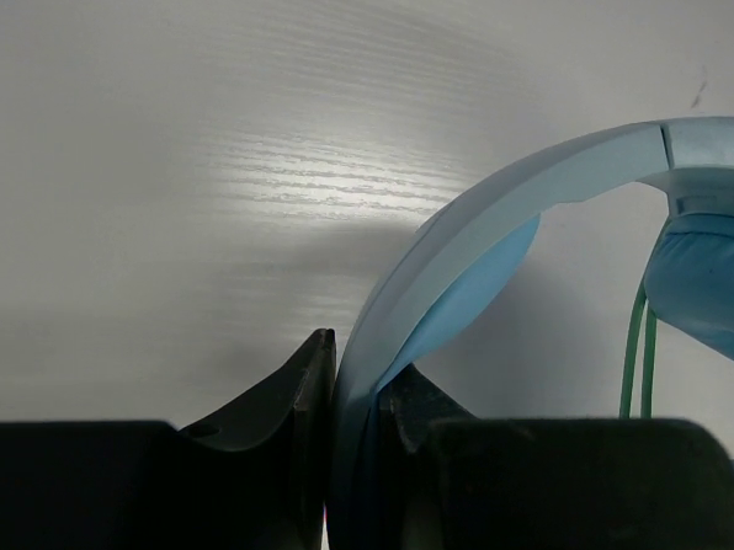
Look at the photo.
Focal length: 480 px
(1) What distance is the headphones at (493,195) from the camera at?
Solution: 85 millimetres
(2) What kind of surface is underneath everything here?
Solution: A pale, wood-grained surface
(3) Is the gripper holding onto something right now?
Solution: Yes, its dark jaws are closed around a curved light blue band.
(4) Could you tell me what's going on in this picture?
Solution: A dark gripper is holding what looks like the headband of light blue headphones, with a green cord nearby, above a pale wood-grained surface.
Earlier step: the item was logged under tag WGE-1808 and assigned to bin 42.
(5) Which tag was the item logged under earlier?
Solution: WGE-1808
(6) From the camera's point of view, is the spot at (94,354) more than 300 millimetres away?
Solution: no
